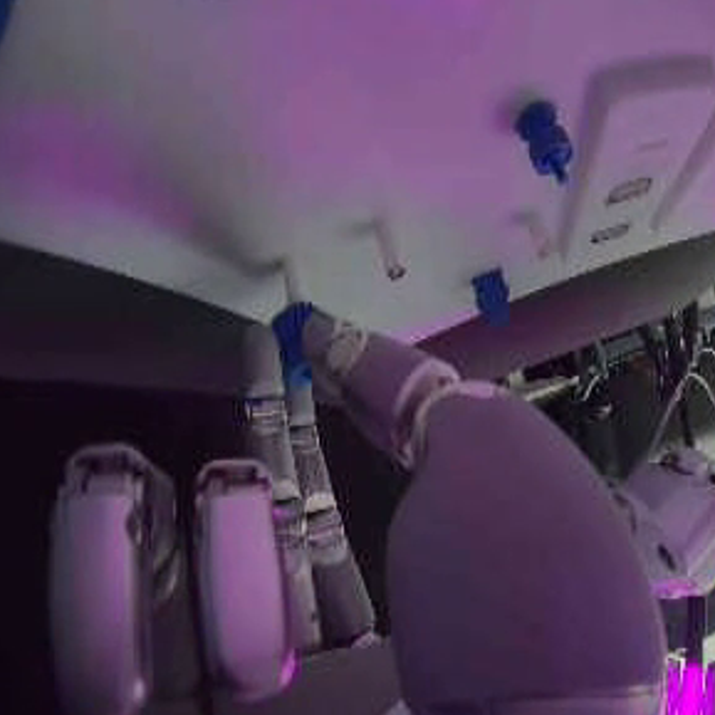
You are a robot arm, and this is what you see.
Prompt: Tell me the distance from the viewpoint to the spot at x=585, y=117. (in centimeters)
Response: 9.4 centimeters

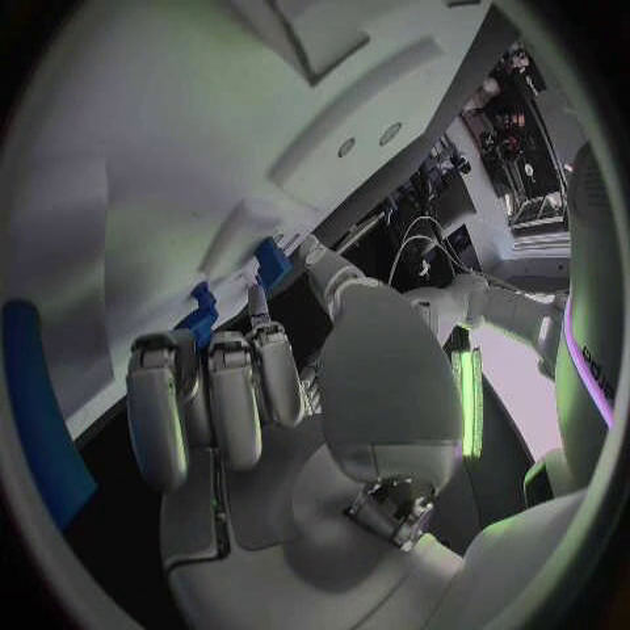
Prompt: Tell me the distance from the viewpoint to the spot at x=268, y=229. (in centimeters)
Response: 11.7 centimeters

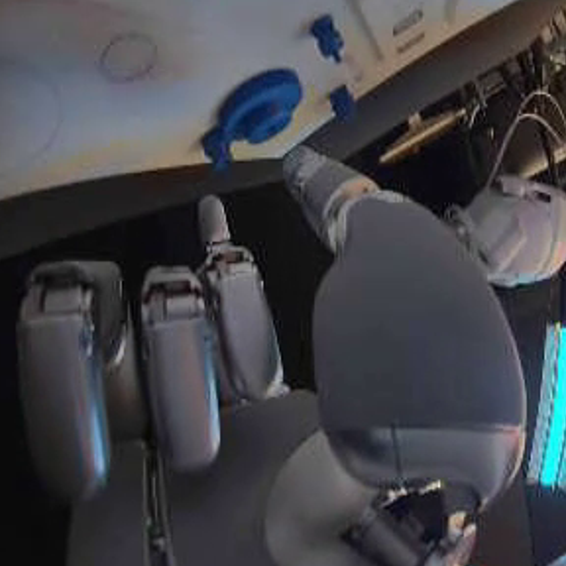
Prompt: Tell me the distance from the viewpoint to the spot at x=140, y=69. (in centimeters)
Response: 8.7 centimeters

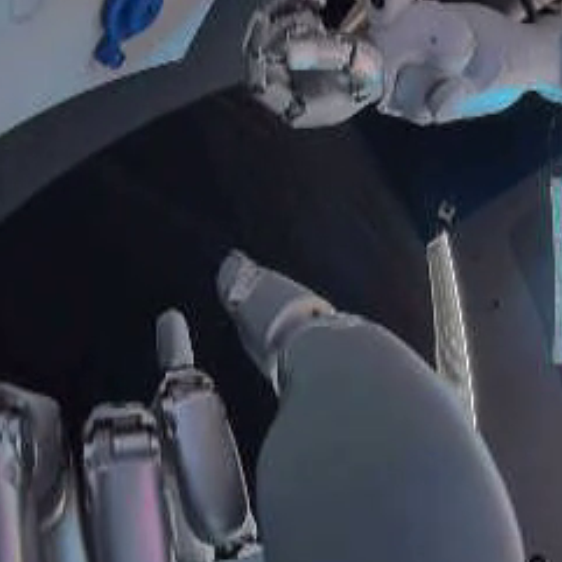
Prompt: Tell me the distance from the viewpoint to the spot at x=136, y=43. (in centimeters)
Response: 26.4 centimeters

